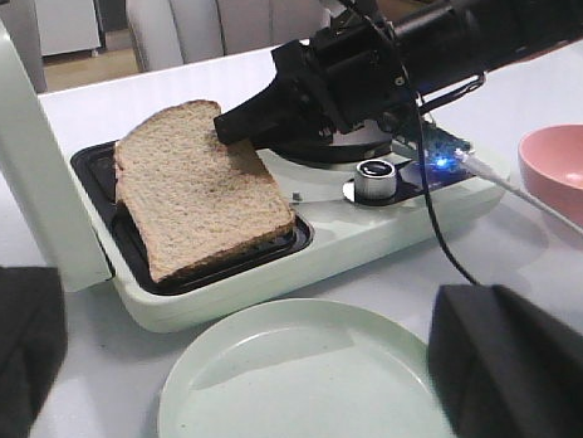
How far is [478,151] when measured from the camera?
1.862ft

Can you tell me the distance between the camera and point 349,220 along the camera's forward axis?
0.48m

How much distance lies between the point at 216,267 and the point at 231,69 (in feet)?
1.85

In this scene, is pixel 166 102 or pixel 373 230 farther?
pixel 166 102

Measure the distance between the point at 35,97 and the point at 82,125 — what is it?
0.50m

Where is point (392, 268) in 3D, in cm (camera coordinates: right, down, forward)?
(8.3, 4.1, 52.3)

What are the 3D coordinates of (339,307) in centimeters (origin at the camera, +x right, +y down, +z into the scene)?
(3.4, 6.3, 45.1)

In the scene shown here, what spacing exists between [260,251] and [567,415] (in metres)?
0.36

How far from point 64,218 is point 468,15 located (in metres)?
0.27

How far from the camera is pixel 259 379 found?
41.8cm

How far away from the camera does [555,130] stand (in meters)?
0.61

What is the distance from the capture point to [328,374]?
0.42 m

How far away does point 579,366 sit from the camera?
8.1 centimetres

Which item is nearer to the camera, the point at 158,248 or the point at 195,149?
the point at 158,248

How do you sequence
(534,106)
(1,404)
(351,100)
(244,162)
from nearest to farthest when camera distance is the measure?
1. (1,404)
2. (351,100)
3. (244,162)
4. (534,106)

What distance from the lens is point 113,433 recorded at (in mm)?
389

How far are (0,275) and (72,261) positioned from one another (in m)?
0.27

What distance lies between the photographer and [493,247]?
547 mm

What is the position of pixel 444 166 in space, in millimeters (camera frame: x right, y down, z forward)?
(118, -41, 486)

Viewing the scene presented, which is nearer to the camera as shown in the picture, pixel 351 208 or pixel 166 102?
pixel 351 208

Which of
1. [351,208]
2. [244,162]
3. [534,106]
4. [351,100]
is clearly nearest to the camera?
[351,100]

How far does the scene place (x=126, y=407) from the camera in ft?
1.33

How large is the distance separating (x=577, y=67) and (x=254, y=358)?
0.70m
